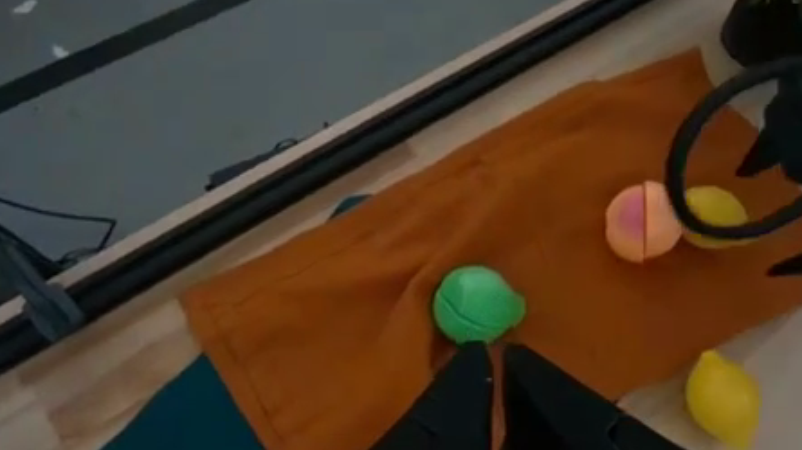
Sorting by position in the frame with the highest in the image listed first, which of the green fruit @ x=480, y=306 or the lemon @ x=723, y=404 comes first?
Answer: The green fruit.
If only the gripper can be moved, which way, right or left, should it go in the camera image to line up with the lemon @ x=723, y=404?
Answer: Right.
Would cropping away the right half of the photo leave the lemon @ x=723, y=404 in it?
Answer: No.
